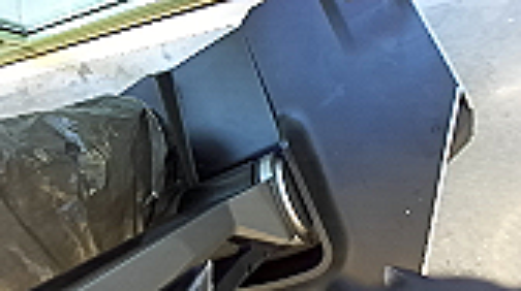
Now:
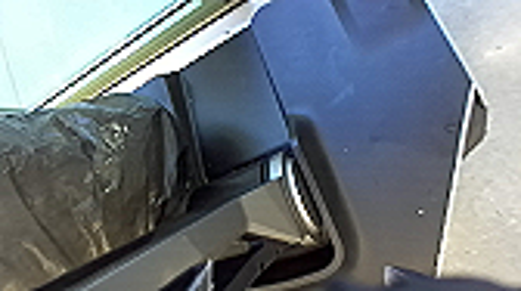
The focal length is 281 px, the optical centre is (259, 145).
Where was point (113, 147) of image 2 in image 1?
[98, 147]
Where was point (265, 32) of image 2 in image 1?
[256, 32]
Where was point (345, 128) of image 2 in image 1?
[335, 129]
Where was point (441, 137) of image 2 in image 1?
[429, 139]
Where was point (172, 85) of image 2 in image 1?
[162, 84]
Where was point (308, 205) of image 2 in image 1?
[298, 206]
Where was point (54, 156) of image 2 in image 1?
[36, 157]
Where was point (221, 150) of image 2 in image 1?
[212, 150]
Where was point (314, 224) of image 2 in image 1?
[302, 224]
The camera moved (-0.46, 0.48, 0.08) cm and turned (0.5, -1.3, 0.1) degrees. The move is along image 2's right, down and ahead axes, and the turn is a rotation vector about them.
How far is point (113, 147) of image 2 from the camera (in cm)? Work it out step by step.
In image 1: (98, 147)
Lens distortion: small
Corrected for the turn = (98, 147) rotated by (-0.5, 1.3, -0.1) degrees = (106, 150)
Disparity in x = 106 - 113 = -7 px, too small to triangulate
Depth by eye ≈ 30.2 cm
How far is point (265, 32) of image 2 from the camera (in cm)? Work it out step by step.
In image 1: (256, 32)
Lens distortion: small
Corrected for the turn = (256, 32) rotated by (-0.5, 1.3, -0.1) degrees = (262, 35)
Disparity in x = 262 - 265 = -3 px, too small to triangulate
Depth by eye ≈ 47.2 cm
